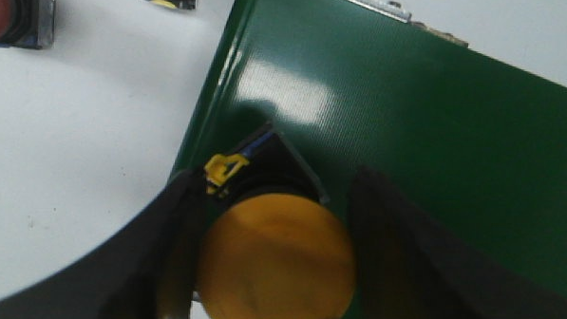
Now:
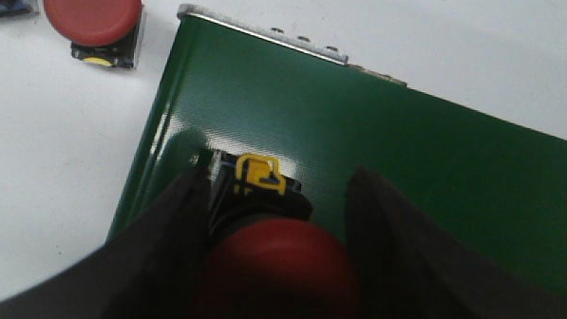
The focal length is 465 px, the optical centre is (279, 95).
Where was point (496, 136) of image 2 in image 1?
[553, 102]
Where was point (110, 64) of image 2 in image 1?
[175, 6]
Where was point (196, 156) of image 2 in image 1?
[255, 104]
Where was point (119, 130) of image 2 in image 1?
[179, 68]
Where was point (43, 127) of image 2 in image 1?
[110, 61]
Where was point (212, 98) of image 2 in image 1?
[273, 49]
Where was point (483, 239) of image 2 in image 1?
[525, 200]
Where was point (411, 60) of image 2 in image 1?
[473, 12]
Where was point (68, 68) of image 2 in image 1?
[133, 5]
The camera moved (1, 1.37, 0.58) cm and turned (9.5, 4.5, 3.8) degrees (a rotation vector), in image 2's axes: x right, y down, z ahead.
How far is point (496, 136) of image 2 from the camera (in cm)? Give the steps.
Same point in image 1: (553, 102)
Lens distortion: small
With the camera's turn undone = (553, 102) rotated by (-9.5, -4.5, -3.8) degrees = (511, 161)
Shift in y = 161 − 136 = 25 px
Pixels from centre = 161 − 95 = 66 px
Depth = (focal length × move down − pixels from centre × move ahead) ÷ shift = (465 × 1.37 − 66 × 0.58) ÷ 25 = (637.05 − 38.28) ÷ 25 = 598.77 ÷ 25 = 24.0 cm
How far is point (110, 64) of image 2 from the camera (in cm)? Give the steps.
Same point in image 1: (175, 6)
Lens distortion: small
With the camera's turn undone = (175, 6) rotated by (-9.5, -4.5, -3.8) degrees = (135, 91)
Shift in y = 91 − 64 = 27 px
Pixels from centre = 91 − 95 = -4 px
Depth = (focal length × move down − pixels from centre × move ahead) ÷ shift = (465 × 1.37 − (-4) × 0.58) ÷ 27 = (637.05 − (-2.32)) ÷ 27 = 639.37 ÷ 27 = 23.7 cm
